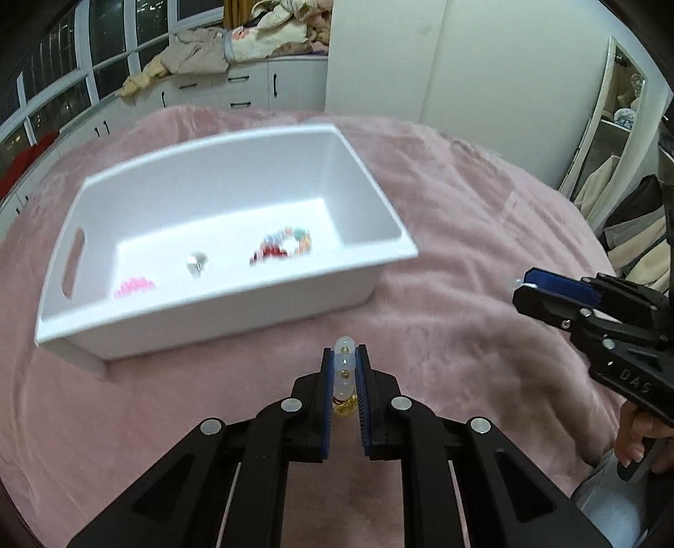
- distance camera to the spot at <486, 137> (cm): 87.3
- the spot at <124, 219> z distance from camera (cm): 21.3
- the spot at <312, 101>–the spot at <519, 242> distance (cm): 127.5
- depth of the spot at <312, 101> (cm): 107.8
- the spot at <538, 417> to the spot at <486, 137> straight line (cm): 116.5
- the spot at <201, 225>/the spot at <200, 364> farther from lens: spot at <201, 225>
